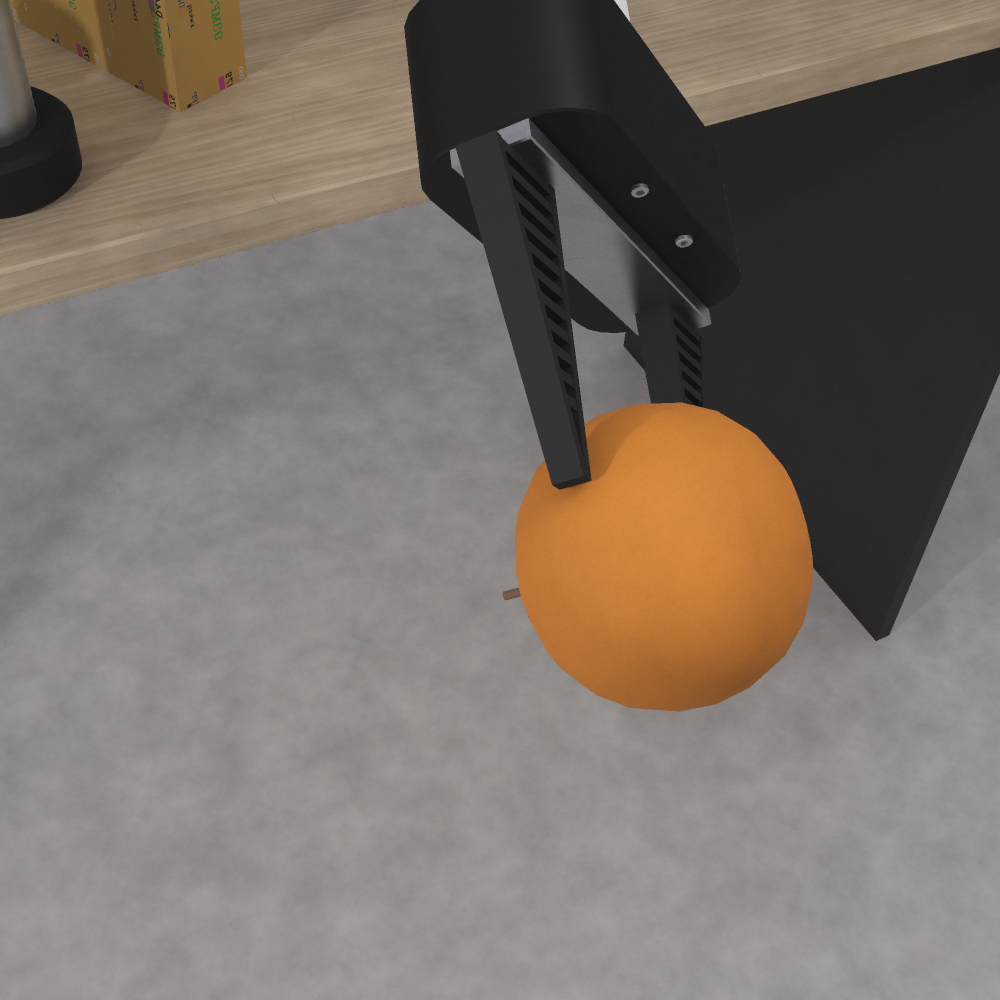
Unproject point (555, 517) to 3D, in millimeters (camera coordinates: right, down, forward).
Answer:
(14, 4, 335)

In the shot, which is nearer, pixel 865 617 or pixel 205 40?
pixel 205 40

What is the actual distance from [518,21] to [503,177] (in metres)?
0.046

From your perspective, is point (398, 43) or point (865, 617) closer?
point (398, 43)

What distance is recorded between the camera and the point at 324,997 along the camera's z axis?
1.303m

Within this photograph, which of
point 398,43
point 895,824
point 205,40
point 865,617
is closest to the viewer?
point 205,40

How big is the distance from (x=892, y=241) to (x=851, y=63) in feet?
1.485

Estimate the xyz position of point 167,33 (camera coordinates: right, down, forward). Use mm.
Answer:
(-196, -275, 806)

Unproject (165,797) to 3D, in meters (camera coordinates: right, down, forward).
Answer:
(-0.352, 0.313, 1.439)

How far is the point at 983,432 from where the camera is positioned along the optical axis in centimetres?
186.6

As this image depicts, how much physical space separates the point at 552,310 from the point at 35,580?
1415 millimetres

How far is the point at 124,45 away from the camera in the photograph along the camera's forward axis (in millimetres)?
842

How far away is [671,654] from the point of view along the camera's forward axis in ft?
1.073

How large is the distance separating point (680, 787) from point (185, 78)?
93.8 centimetres

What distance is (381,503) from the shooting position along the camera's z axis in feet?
5.680

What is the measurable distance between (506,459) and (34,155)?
1.084 metres

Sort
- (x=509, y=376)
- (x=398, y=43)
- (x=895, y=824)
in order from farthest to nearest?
(x=509, y=376)
(x=895, y=824)
(x=398, y=43)

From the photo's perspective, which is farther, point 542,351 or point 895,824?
point 895,824

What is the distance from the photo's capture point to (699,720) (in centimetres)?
153.2

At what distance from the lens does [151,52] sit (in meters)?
0.828

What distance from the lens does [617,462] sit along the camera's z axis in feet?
1.087

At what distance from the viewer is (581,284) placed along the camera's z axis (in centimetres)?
40.8

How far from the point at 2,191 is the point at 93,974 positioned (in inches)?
33.25
